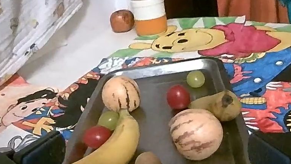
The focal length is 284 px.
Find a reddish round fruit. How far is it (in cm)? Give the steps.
Pixel: (122, 20)
Opposite edges: (122, 9), (122, 32)
Size in the image = 32 - 9 = 23 px
Real size ≈ 6.2 cm
Distance from the camera = focal length × real size / size in the image = 284 × 6.2 / 23 = 76.6 cm
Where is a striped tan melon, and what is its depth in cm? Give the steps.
Pixel: (195, 133)
Opposite edges: (172, 142), (221, 125)
Size in the image = √((221 - 172)² + (142 - 125)²) = 52 px
Real size ≈ 4.9 cm
Distance from the camera = focal length × real size / size in the image = 284 × 4.9 / 52 = 26.8 cm
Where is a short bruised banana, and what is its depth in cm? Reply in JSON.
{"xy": [219, 104], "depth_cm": 26.8}
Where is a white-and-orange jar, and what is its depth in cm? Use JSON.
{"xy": [149, 15], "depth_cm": 67.1}
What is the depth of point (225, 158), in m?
0.27
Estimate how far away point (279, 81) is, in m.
0.38
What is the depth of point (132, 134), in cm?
29.6
